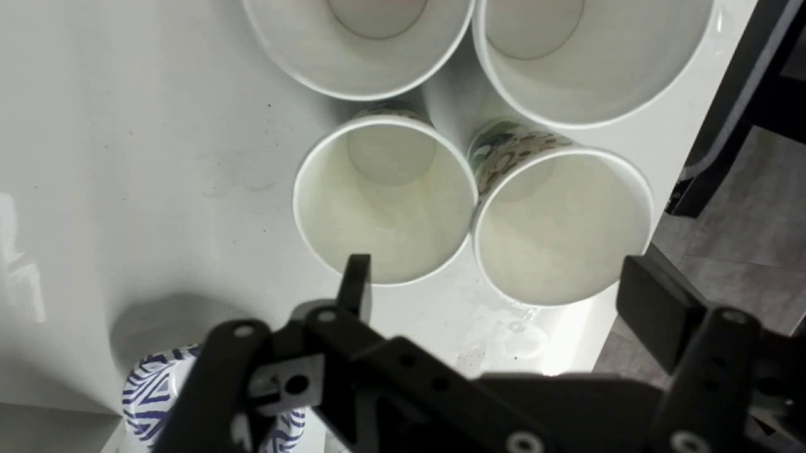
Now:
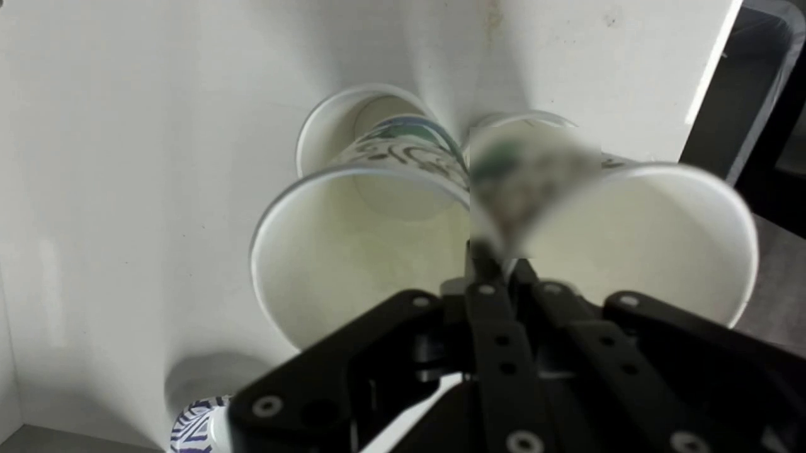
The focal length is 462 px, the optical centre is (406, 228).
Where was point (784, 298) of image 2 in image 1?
[774, 219]
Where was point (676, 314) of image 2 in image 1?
on the gripper
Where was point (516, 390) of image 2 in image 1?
on the gripper
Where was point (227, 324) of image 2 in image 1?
[179, 259]
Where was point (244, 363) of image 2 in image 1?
[206, 307]
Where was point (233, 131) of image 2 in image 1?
out of view
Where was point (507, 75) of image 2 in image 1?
out of view
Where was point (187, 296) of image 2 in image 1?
[123, 227]
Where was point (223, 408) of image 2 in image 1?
[185, 360]
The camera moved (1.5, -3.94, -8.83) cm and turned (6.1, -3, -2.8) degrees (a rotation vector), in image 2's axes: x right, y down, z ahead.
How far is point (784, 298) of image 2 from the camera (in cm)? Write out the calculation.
Same point in image 1: (774, 219)
Lens distortion: small
Corrected for the turn = (774, 219) rotated by (-6.1, 3, 2.8) degrees = (816, 289)
Parallax in x = 816 - 784 = 32 px
Pixels from centre = 816 - 406 = 410 px
Depth = (focal length × move right - pixels from centre × move ahead) / parallax = (462 × 1.5 - 410 × (-8.83)) / 32 = (693 - (-3620.3)) / 32 = 4313.3 / 32 = 134.8 cm
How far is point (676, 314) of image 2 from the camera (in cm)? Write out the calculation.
Same point in image 1: it moves with the camera, so can't triangulate
Estimated depth ≈ 11.5 cm
